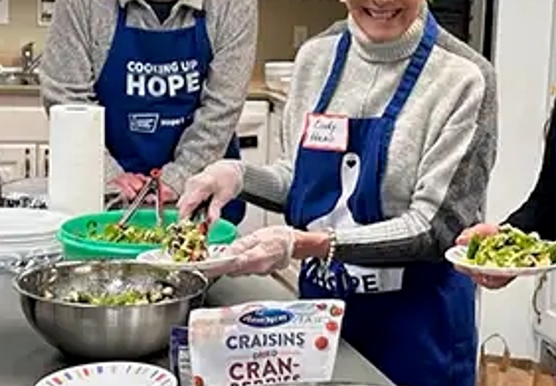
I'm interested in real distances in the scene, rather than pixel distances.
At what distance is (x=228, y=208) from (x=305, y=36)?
11.8 ft

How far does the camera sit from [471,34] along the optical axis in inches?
155

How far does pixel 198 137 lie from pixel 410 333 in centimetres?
114

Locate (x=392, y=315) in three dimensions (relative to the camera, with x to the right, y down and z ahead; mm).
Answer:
(205, 220, 2282)

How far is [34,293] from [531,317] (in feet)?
7.54

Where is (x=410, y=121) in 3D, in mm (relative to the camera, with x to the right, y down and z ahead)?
(229, -122, 2228)

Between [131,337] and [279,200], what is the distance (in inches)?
25.2

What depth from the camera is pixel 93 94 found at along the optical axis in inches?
127

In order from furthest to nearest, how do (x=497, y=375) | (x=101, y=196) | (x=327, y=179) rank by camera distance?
1. (x=497, y=375)
2. (x=101, y=196)
3. (x=327, y=179)

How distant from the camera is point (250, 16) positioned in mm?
3291

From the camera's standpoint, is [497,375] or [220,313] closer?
[220,313]

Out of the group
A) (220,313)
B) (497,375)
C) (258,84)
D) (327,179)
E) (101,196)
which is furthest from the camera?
(258,84)

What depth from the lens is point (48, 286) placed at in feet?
6.74

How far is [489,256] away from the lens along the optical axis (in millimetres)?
1855

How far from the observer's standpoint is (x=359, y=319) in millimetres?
2299

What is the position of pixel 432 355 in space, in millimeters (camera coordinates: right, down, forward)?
(279, 294, 2306)

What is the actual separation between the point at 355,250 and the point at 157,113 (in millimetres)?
1249

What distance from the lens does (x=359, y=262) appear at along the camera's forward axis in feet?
7.08

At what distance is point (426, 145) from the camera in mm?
2222

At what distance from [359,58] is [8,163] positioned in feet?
10.9

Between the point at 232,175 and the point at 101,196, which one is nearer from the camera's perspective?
the point at 232,175

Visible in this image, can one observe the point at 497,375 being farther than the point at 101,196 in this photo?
Yes

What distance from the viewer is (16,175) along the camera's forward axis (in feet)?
17.7
